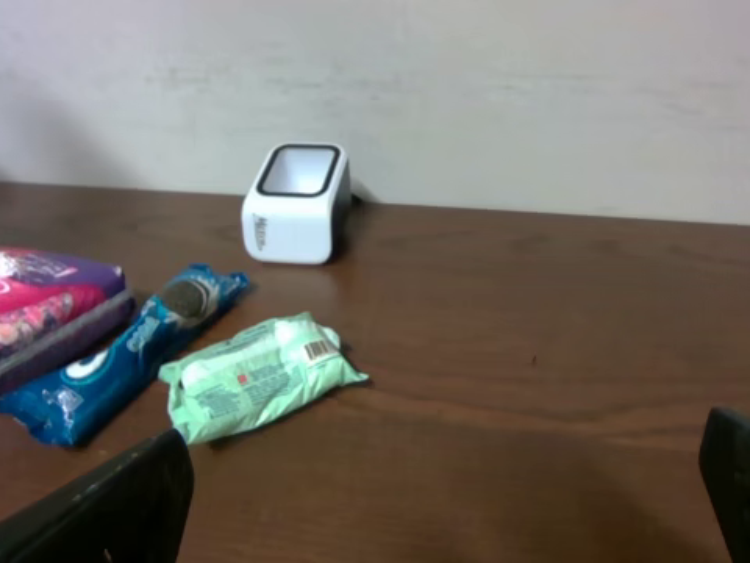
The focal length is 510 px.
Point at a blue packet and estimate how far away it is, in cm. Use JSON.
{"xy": [67, 404], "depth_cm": 30.3}
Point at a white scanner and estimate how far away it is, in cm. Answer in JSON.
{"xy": [297, 204], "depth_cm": 47.1}
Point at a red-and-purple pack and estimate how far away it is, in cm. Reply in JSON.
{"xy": [33, 304], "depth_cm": 34.0}
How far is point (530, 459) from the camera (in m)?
0.298
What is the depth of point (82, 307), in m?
0.363
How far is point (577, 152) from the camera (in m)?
0.557
